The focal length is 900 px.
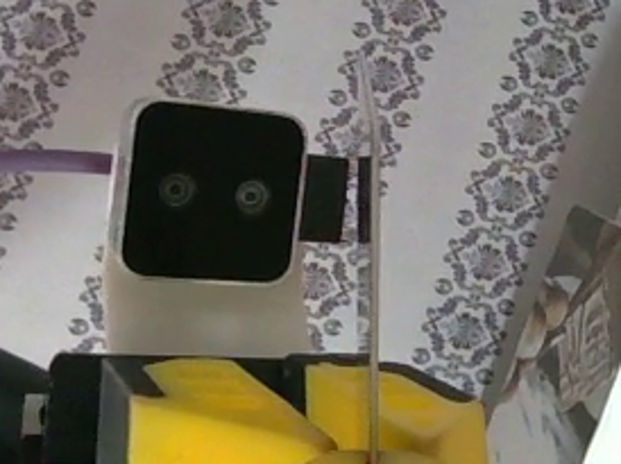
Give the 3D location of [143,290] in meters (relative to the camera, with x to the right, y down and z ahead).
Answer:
(-0.039, 0.014, 0.215)

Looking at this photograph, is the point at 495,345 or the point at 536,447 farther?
the point at 495,345

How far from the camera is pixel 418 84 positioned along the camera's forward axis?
0.73 metres

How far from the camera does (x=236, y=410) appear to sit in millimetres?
147

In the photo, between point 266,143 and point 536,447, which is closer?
point 266,143

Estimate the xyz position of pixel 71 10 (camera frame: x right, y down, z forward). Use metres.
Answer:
(-0.189, -0.177, 0.707)

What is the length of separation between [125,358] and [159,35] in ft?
1.84

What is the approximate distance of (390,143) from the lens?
731 mm

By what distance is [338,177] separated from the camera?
0.733ft

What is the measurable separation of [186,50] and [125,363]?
0.56 m

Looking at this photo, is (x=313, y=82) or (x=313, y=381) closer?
(x=313, y=381)

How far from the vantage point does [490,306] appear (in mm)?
741

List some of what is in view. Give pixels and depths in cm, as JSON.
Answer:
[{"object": "glossy printed sheet", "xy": [604, 361], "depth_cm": 52.8}]

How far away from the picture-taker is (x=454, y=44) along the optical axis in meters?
0.73

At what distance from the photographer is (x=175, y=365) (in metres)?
0.18

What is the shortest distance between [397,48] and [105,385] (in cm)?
59.4

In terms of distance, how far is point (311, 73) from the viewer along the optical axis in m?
0.72

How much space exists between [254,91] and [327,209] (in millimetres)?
511
